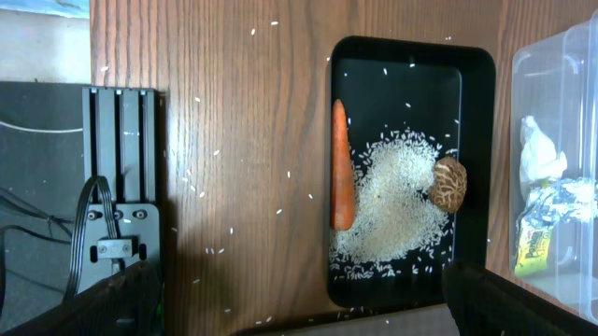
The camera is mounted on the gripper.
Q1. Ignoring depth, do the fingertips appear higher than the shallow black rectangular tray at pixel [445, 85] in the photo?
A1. No.

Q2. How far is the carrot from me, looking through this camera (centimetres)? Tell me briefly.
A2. 30.9 centimetres from the camera.

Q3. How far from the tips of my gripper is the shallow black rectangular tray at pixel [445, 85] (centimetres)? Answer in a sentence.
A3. It measures 33.2 centimetres.

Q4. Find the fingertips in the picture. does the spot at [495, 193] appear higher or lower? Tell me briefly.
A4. In the picture, the spot at [495, 193] appears higher than the fingertips.

